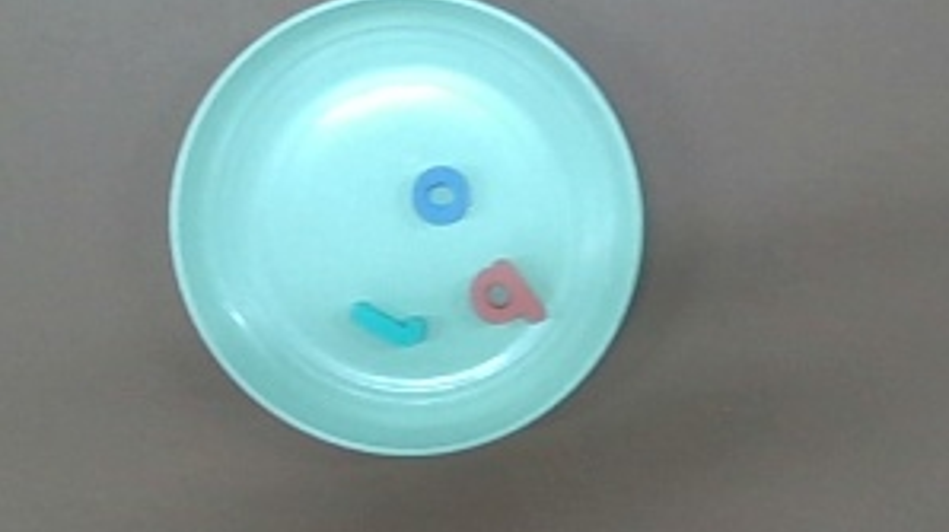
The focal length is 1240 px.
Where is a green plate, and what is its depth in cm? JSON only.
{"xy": [409, 205], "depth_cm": 53.7}
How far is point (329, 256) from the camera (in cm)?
54.0
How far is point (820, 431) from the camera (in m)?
0.563
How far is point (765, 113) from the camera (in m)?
0.536
